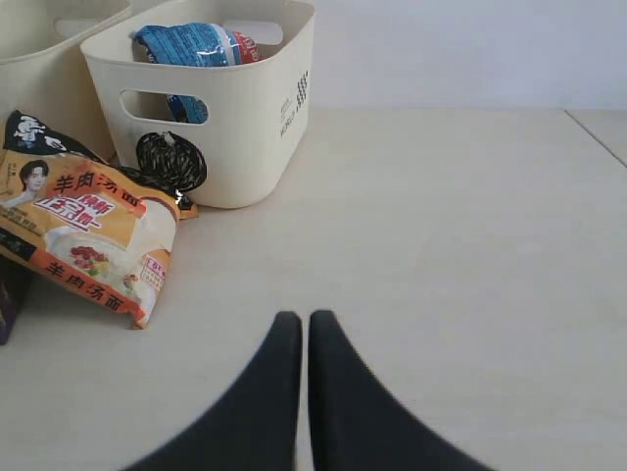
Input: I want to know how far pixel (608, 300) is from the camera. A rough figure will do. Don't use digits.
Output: three hundred seventy-one millimetres
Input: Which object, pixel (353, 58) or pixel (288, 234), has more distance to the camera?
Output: pixel (353, 58)
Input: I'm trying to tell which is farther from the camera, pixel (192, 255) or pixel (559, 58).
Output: pixel (559, 58)
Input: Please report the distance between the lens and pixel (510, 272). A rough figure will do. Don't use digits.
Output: three hundred ninety-eight millimetres
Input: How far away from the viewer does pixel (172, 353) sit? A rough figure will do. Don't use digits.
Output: three hundred thirty-one millimetres
